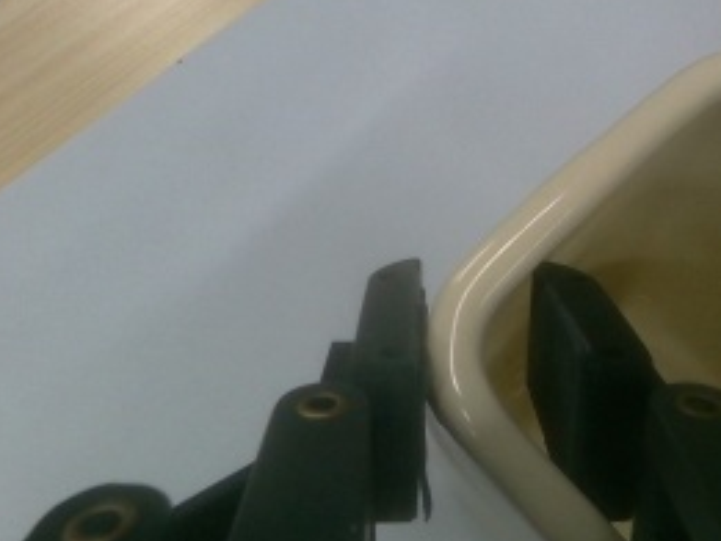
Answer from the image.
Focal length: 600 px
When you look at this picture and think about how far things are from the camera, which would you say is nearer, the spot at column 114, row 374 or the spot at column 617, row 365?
the spot at column 617, row 365
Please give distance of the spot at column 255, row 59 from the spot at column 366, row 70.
42 millimeters or so.
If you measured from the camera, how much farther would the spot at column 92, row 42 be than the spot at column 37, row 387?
Estimated 75 millimeters.
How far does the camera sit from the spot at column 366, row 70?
The spot at column 366, row 70 sits about 224 millimeters away.
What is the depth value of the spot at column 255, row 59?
Close to 229 millimeters.
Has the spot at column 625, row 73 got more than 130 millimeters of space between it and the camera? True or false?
True
